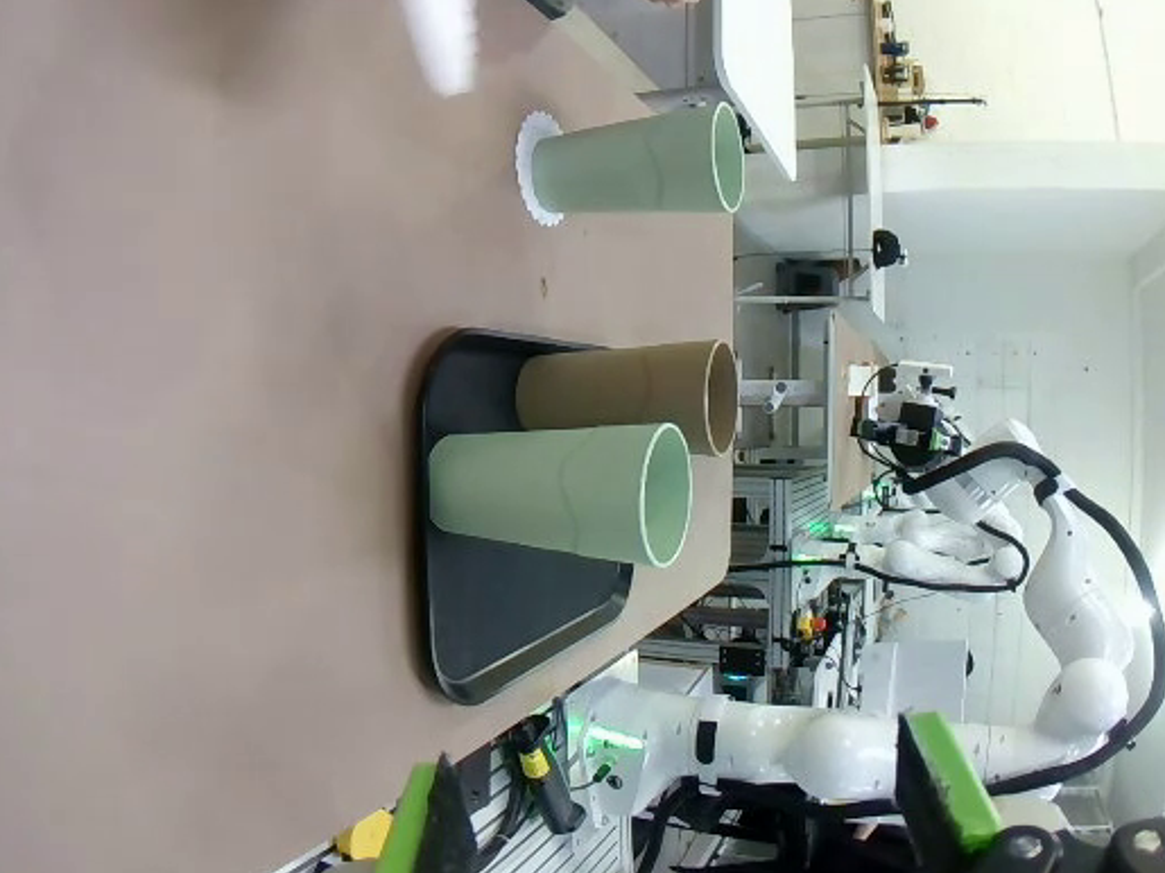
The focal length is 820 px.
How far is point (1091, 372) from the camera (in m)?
4.48
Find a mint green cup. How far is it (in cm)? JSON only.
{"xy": [602, 494], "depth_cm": 43.8}
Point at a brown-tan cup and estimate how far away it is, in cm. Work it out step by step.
Location: (663, 383)
Edge pixels: (516, 399), (736, 399)
Size in the image = 736 - 516 = 220 px
Real size ≈ 16.4 cm
Distance from the camera = focal length · real size / size in the image = 820 · 16.4 / 220 = 61.1 cm
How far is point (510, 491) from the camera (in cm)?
46.1
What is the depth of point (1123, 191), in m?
3.66
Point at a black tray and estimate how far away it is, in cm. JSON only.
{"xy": [503, 607], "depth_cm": 60.6}
